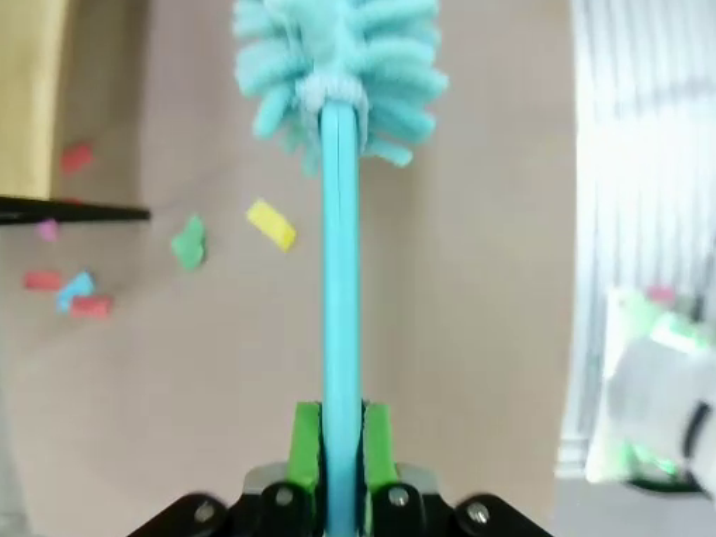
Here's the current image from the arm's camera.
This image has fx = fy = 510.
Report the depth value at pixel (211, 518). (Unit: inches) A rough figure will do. About 4 inches
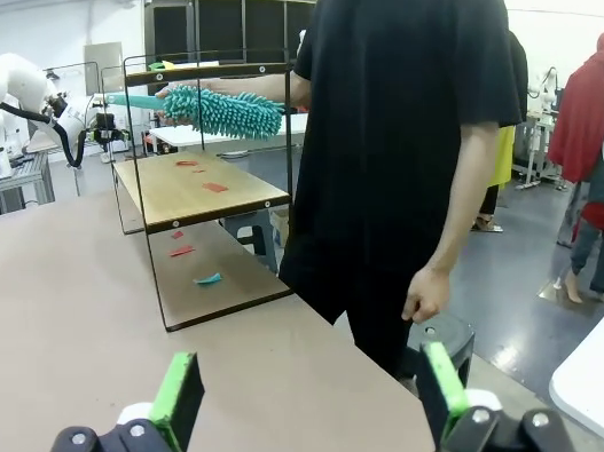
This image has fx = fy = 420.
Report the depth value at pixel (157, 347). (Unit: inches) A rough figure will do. About 20 inches
